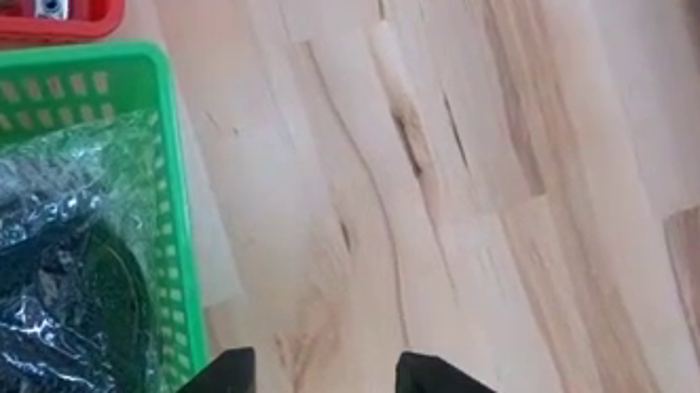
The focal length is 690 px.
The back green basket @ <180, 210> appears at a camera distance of 20.0 cm.
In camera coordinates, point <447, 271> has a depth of 28.2 cm.
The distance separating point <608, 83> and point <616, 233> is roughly 6.3 cm.
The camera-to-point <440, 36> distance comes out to 28.9 cm.
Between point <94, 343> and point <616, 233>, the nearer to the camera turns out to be point <94, 343>.
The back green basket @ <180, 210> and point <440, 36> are 14.1 cm apart.
